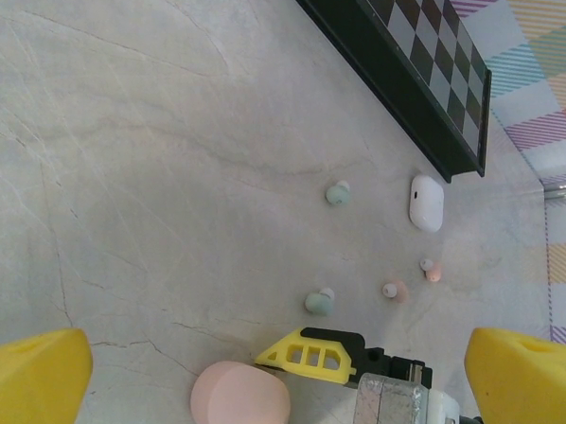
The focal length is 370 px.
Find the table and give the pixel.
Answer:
(148,169)

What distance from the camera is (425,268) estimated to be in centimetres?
39.1

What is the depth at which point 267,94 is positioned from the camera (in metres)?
0.278

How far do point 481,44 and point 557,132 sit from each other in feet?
0.888

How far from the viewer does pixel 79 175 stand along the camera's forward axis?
18.2 centimetres

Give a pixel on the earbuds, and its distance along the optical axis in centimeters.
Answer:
[319,302], 26.8 centimeters

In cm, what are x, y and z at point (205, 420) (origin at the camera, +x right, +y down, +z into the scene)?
(-3.9, 10.6, 18.8)

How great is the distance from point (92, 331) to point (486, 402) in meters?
0.166

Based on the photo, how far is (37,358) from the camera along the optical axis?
0.073 m

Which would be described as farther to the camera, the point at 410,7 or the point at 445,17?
the point at 445,17

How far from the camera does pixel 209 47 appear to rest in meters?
0.247

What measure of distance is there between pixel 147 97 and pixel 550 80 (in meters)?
0.642

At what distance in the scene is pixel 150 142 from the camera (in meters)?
0.210

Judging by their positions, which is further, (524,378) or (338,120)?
(338,120)

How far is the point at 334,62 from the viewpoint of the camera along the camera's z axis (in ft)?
1.119

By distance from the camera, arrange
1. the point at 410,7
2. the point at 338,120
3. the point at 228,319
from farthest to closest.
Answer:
1. the point at 410,7
2. the point at 338,120
3. the point at 228,319

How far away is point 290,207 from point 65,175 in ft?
0.493

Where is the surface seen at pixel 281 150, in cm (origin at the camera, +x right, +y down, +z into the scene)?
(-0.1, -4.7, 28.0)

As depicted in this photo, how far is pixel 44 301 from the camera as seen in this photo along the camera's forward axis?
0.165 metres
